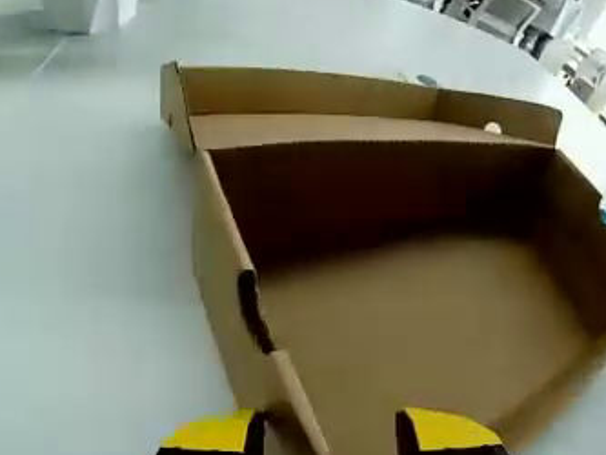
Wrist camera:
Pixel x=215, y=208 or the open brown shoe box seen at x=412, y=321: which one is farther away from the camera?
It would be the open brown shoe box seen at x=412, y=321.

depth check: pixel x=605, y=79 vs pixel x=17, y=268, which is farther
Farther: pixel x=605, y=79

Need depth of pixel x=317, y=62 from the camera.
It's roughly 452 mm from the lens.

